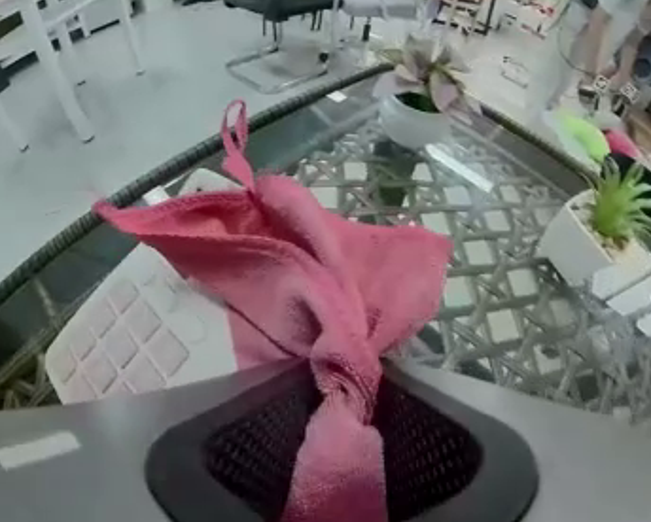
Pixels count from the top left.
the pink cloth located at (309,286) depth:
4.4 inches.
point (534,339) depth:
6.6 inches.
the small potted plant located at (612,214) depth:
5.2 inches.
